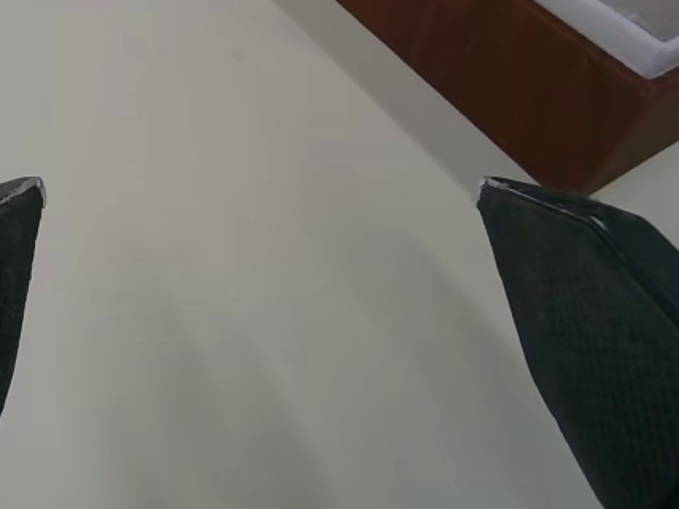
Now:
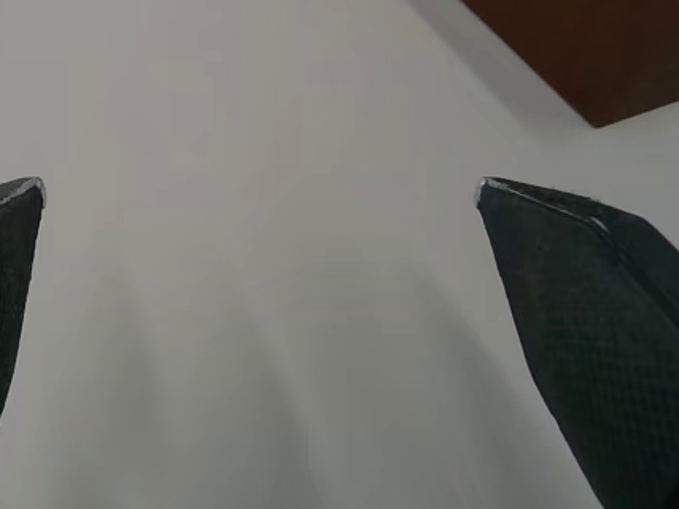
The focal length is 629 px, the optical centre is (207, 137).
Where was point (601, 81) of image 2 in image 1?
[568, 161]
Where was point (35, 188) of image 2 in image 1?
on the gripper
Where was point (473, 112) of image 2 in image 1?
[436, 205]
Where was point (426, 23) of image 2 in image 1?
[375, 96]
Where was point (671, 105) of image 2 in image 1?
[644, 161]
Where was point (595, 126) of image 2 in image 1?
hidden
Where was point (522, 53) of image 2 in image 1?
[480, 123]
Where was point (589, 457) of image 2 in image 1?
on the gripper
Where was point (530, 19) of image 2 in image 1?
[483, 90]
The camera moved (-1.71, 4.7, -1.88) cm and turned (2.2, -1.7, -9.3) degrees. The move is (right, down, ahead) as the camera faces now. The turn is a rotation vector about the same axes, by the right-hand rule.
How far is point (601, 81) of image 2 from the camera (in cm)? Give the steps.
Same point in image 1: (568, 161)
Lens distortion: small
With the camera's turn undone = (568, 161) rotated by (-2.2, 1.7, 9.3) degrees = (584, 247)
Shift in y = 247 - 81 = 166 px
Pixels from centre = 247 - 137 = 110 px
Depth = (focal length * move down - pixels from centre * move ahead) / shift = (629 * 4.7 - 110 * (-1.88)) / 166 = (2956.3 - (-206.8)) / 166 = 3163.1 / 166 = 19.1 cm
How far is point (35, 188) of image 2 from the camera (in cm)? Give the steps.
Same point in image 1: it moves with the camera, so can't triangulate
Estimated depth: about 9.8 cm
